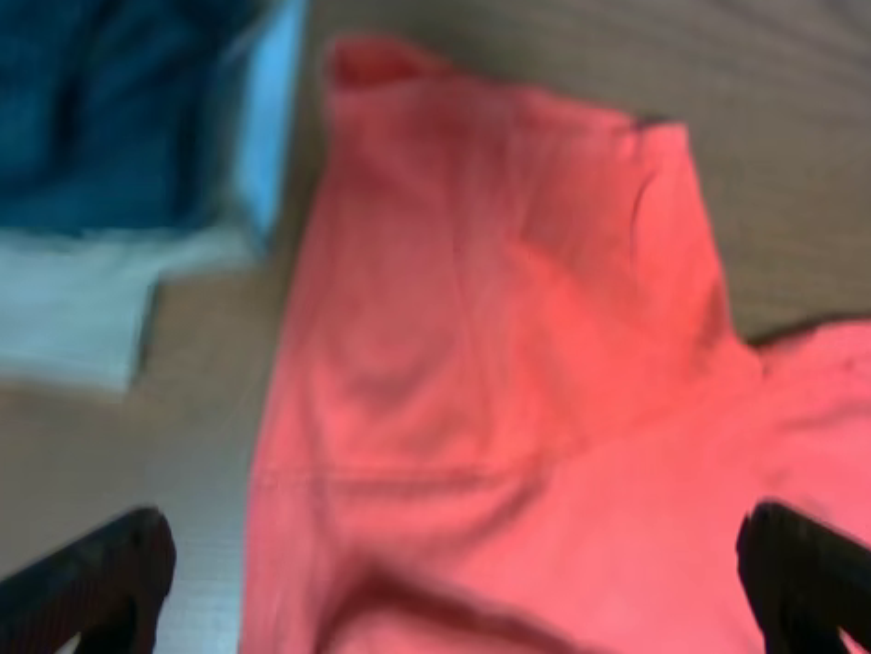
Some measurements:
**Question:** remaining fingertip advance to the cloth at (533, 430)?
**Answer:** 14.3 cm

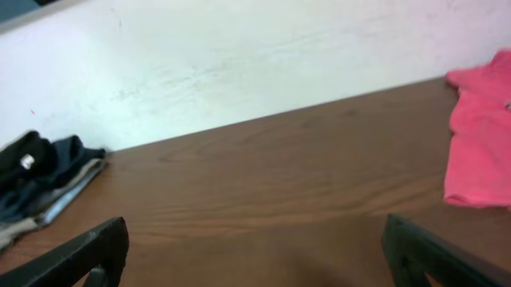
**Question:** remaining fingertip advance to the cloth at (477, 175)?
**Answer:** 19.3 cm

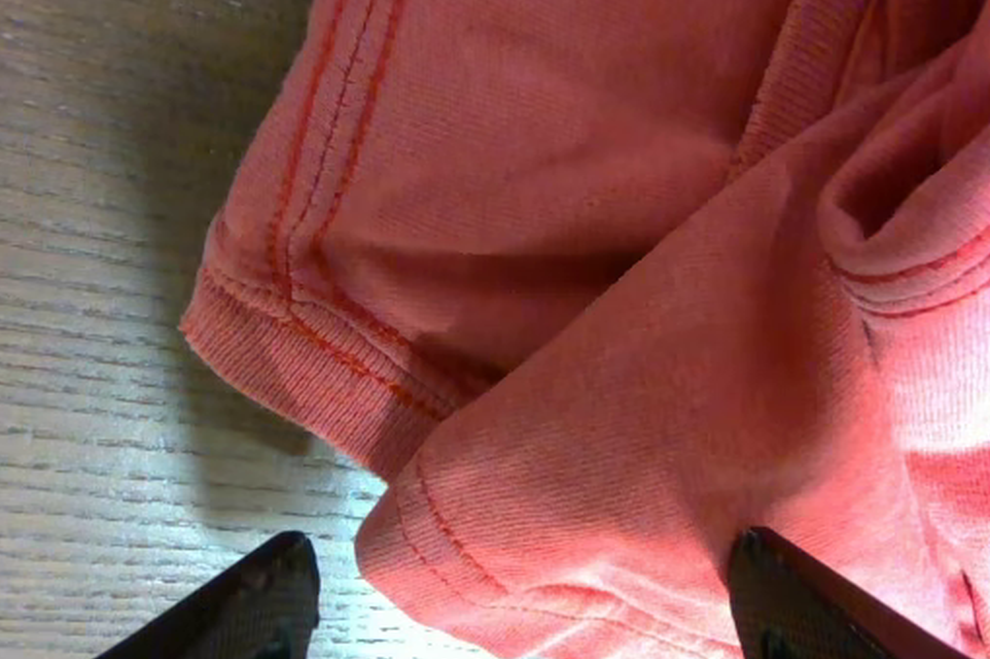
**Question:** remaining fingertip advance to the cloth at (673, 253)?
**Answer:** 1.5 cm

